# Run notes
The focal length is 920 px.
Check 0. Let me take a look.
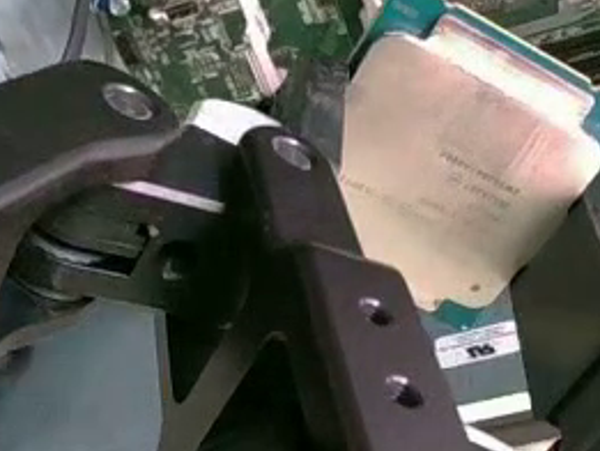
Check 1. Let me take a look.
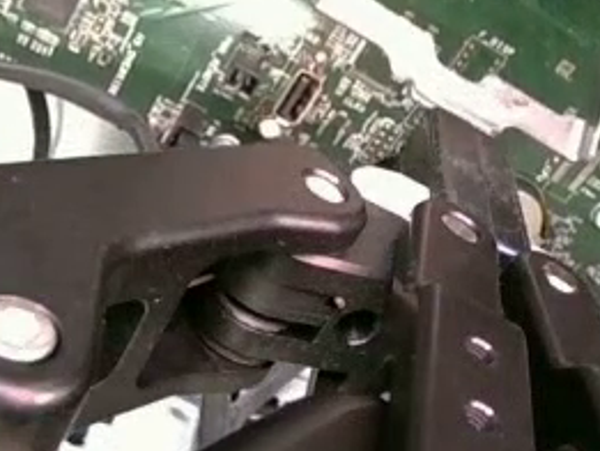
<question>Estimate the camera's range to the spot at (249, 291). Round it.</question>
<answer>11 centimeters</answer>
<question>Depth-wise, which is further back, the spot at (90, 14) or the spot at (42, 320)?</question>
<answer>The spot at (90, 14)</answer>
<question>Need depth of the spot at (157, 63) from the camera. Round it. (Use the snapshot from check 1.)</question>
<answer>22 centimeters</answer>
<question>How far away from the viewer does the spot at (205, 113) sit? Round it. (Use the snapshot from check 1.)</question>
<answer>23 centimeters</answer>
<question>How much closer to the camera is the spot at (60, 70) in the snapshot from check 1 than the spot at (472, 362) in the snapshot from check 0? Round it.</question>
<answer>6 centimeters</answer>
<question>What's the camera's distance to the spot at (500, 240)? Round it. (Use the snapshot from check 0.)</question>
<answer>15 centimeters</answer>
